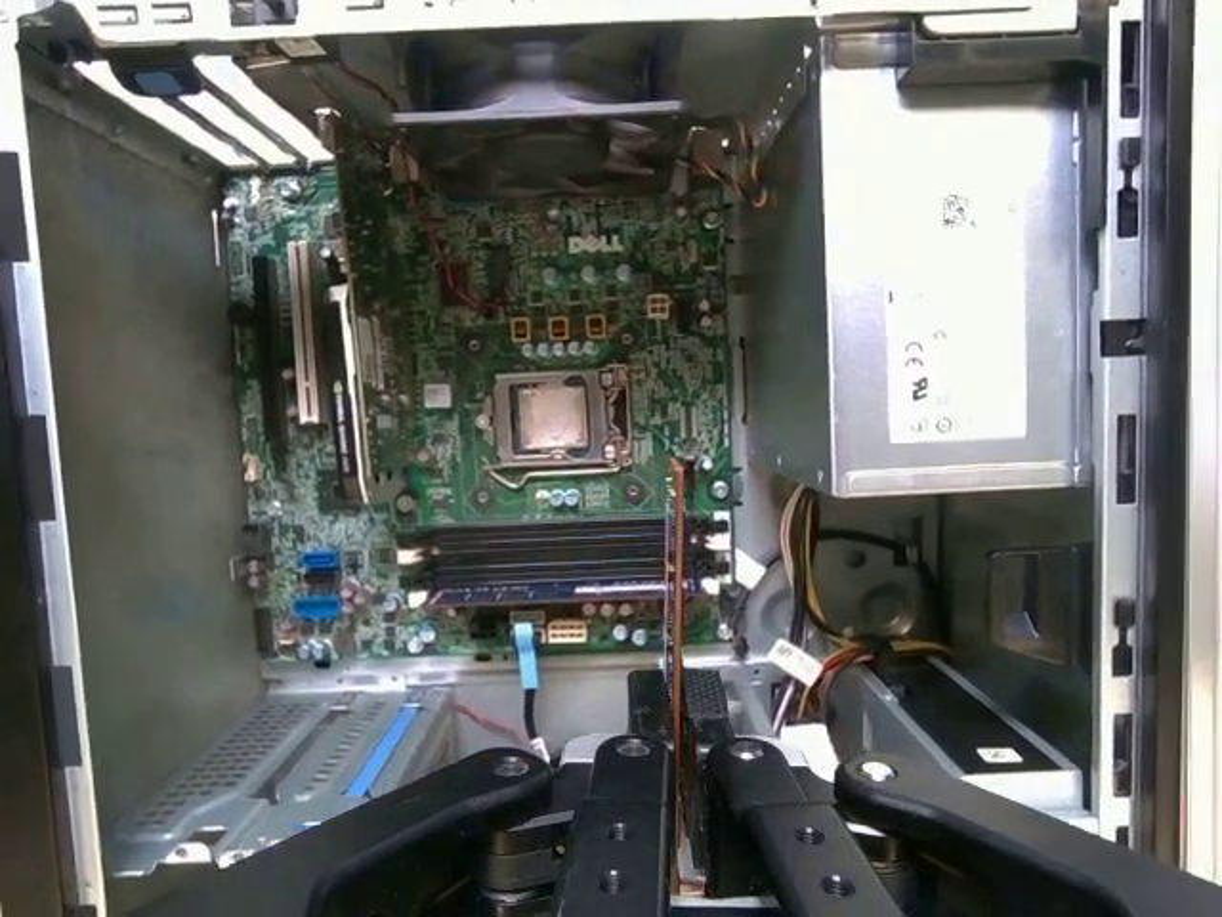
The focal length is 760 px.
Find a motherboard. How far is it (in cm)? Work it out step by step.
Location: (482, 381)
Edges: (236, 398), (729, 385)
Size in the image = √((729 − 236)² + (398 − 385)²) = 493 px
True size ≈ 24.6 cm
Distance from the camera = focal length × true size / size in the image = 760 × 24.6 / 493 = 37.9 cm
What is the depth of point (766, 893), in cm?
8.5
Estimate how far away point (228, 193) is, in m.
0.367
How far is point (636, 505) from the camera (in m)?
0.380
